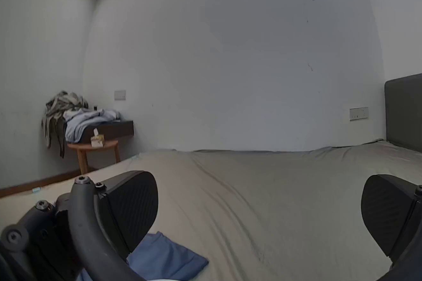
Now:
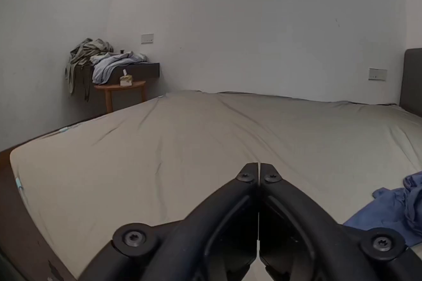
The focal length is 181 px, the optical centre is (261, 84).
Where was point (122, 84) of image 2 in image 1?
[93, 145]
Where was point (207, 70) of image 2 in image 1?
[180, 128]
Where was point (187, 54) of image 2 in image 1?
[159, 112]
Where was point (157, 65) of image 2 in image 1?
[130, 123]
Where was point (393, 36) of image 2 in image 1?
[370, 70]
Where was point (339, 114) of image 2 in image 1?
[321, 166]
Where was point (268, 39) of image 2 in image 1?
[240, 93]
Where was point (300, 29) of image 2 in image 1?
[271, 79]
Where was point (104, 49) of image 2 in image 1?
[78, 104]
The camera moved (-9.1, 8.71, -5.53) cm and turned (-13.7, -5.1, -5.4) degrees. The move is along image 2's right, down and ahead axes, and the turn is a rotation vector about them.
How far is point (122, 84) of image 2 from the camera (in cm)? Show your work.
In image 1: (93, 145)
Lens distortion: too large to triangulate
Depth by eye ~ 103.1 cm
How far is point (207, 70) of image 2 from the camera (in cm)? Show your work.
In image 1: (180, 128)
Lens distortion: too large to triangulate
Depth by eye ~ 156.5 cm
